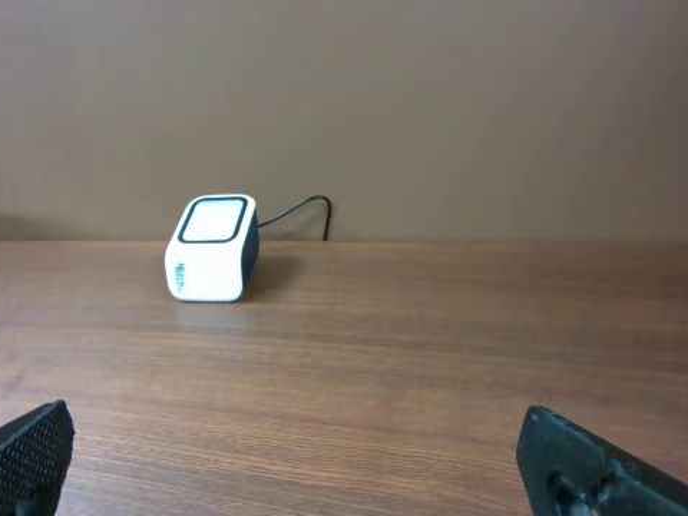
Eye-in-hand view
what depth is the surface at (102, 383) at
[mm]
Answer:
Approx. 389 mm.
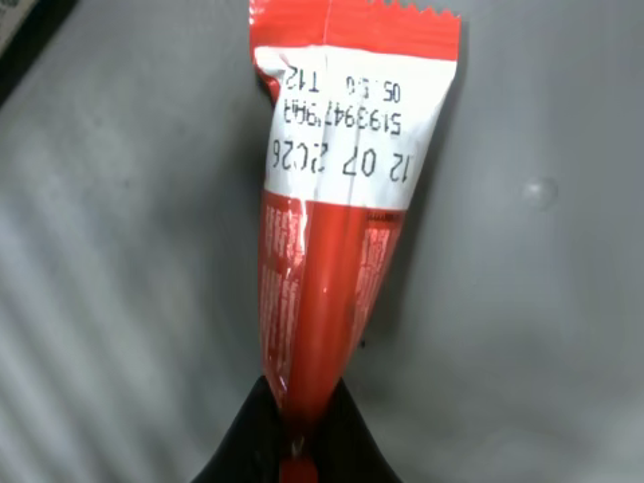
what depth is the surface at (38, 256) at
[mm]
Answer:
Approx. 86 mm.
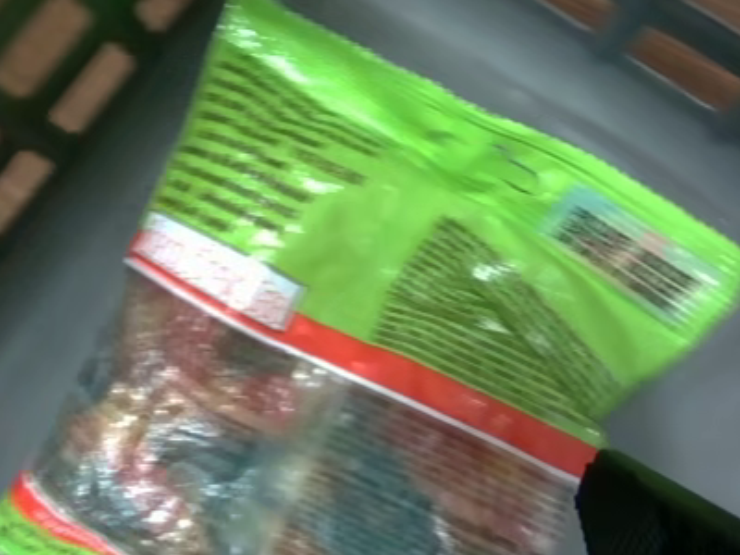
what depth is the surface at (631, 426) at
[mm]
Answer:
Approx. 166 mm.
